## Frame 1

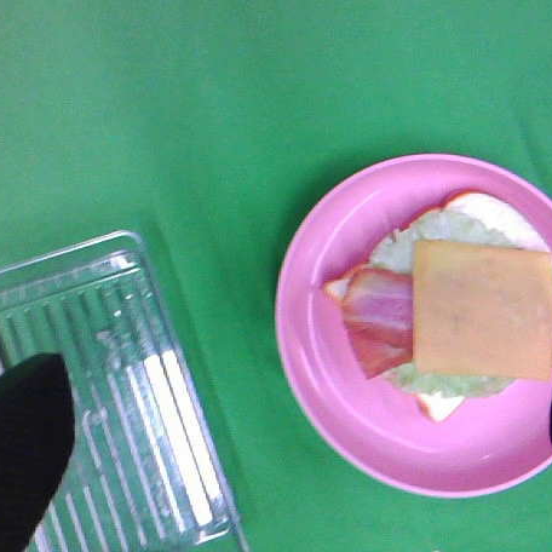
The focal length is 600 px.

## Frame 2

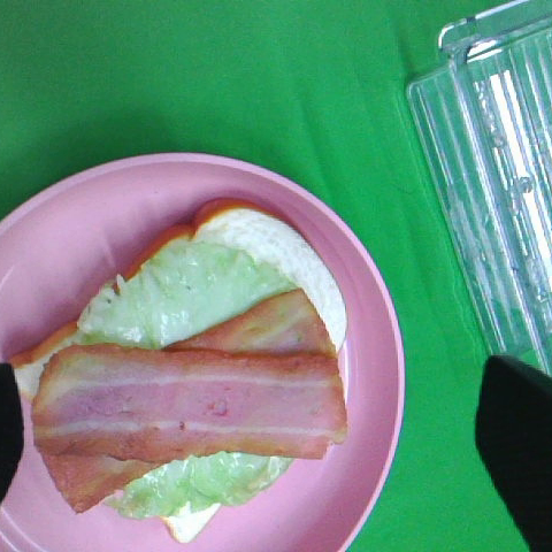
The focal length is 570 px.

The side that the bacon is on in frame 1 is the right.
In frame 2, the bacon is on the left.
